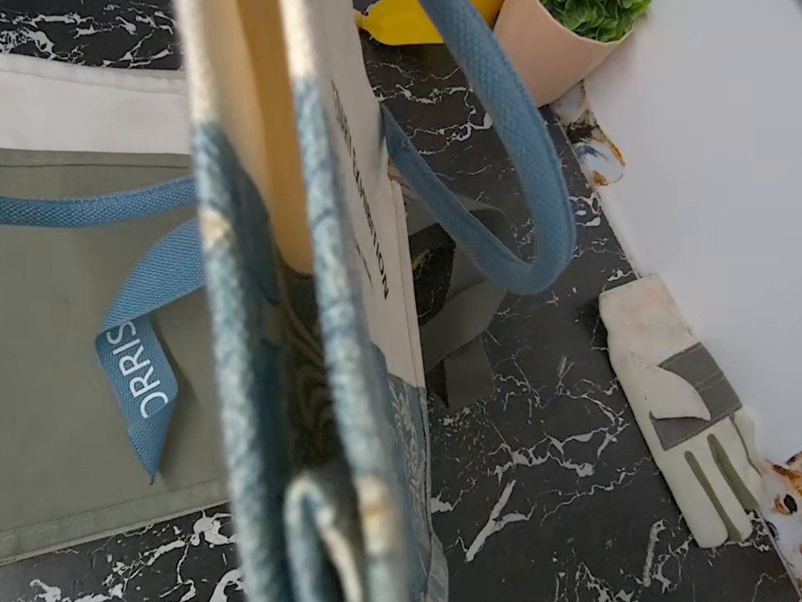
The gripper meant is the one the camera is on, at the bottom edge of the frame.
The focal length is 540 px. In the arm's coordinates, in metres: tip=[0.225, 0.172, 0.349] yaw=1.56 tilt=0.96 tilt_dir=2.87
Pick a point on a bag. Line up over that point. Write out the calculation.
Bag: at (296, 140)
Where the gripper would land: (207, 574)
Offset right in the picture ≈ -0.029 m (as if seen from straight overhead; perspective puts the point's pixel right of the landing spot)
Offset up in the picture ≈ 0.047 m
Picture right, in the arm's axes = (cos(yaw), sin(yaw)) = (cos(1.56), sin(1.56)) = (0.011, 1.000)
Picture up, in the arm's axes = (-sin(yaw), cos(yaw)) = (-1.000, 0.011)
Move = offset right · picture right + offset up · picture up = -0.029 · (0.011, 1.000) + 0.047 · (-1.000, 0.011) = (-0.047, -0.028) m
New position = tip + move = (0.225, 0.172) + (-0.047, -0.028) = (0.178, 0.144) m
Distance to move = √((-0.047)² + (-0.028)²) = 0.055 m
Lined up before the move (within 0.02 m)? 0.055 ≥ 0.02, so no
